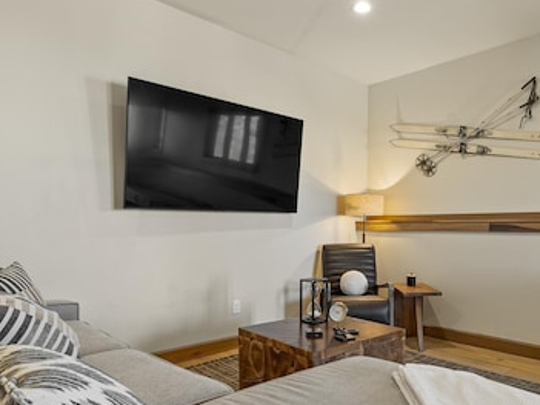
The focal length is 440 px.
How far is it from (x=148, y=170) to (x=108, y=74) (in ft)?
2.21

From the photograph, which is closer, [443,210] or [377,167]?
[443,210]

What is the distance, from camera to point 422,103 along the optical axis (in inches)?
169

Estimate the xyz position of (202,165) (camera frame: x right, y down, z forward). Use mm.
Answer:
(-483, -269, 3507)

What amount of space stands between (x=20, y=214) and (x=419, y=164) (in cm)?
326

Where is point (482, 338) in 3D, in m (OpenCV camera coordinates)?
(1.85, 1.18, 3.51)

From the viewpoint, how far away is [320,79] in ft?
14.6

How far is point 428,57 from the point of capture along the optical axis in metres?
4.03

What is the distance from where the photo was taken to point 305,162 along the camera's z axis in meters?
4.29

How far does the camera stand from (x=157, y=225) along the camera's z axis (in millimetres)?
3418

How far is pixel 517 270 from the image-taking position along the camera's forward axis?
3.32 m

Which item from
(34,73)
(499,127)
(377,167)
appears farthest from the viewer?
(377,167)

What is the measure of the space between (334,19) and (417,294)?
2315 millimetres

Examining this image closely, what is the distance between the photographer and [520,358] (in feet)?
10.5

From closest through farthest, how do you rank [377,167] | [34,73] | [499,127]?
[34,73]
[499,127]
[377,167]

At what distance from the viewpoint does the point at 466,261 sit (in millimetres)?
3704

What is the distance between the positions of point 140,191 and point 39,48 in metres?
1.01

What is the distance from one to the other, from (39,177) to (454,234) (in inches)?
127

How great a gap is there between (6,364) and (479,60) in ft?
13.3

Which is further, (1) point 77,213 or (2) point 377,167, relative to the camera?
(2) point 377,167

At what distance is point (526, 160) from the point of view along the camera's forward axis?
337cm

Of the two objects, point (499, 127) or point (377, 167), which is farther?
point (377, 167)

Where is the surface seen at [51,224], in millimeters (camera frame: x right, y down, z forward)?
(-1316, 148, 3005)
